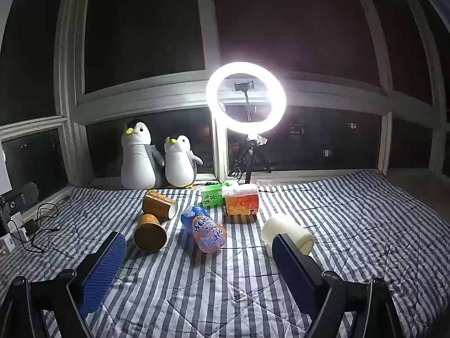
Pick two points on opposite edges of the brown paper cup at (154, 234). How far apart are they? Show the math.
Physical size ~ 7.3 cm
Opposite edges: (136, 228), (167, 239)
Size in pixels = sqrt((167 - 136)**2 + (239 - 228)**2) = 33 px
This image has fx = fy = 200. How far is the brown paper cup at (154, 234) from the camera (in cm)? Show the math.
Depth = focal length * physical size / size in pixels = 200 * 7.3 / 33 = 44.2 cm
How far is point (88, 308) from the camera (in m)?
0.063
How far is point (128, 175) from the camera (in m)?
0.765
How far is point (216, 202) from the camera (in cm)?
60.4
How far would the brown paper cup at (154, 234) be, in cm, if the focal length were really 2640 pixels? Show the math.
Depth = focal length * physical size / size in pixels = 2640 * 7.3 / 33 = 584.0 cm
